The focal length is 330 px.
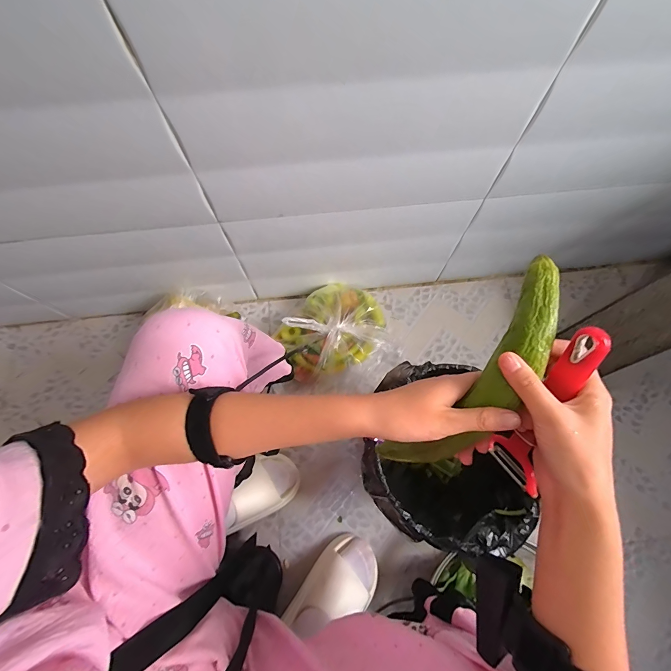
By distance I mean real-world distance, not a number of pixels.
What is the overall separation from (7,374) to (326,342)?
0.718m

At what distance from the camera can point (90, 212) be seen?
530 mm

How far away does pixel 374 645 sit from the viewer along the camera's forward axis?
33.4 cm

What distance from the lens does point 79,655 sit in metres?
0.256

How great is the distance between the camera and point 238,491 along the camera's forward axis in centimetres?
57.8

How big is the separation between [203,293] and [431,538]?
1.974ft

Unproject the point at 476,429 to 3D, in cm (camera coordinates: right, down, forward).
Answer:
(11.5, 7.7, 26.9)

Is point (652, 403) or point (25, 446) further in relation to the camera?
point (652, 403)

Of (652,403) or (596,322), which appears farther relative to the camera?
(652,403)

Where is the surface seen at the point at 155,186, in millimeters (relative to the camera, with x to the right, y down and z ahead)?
(-292, -241, 532)

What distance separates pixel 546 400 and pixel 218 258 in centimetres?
62.2

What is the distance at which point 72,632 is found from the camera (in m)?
0.245

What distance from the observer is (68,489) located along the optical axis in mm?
218

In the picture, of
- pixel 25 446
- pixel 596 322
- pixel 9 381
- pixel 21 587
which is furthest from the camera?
pixel 9 381

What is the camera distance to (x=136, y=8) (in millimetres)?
285

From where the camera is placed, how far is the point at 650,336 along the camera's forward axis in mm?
599

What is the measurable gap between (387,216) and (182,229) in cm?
38.9

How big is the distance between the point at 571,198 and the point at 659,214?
21.1 centimetres

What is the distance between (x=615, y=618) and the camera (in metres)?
0.204

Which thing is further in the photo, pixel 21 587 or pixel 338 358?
pixel 338 358

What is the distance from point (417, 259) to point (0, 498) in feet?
2.374

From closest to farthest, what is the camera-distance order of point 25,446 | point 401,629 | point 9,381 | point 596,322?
point 25,446, point 401,629, point 596,322, point 9,381

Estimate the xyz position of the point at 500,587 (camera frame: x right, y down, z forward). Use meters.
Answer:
(0.133, 0.204, 0.266)
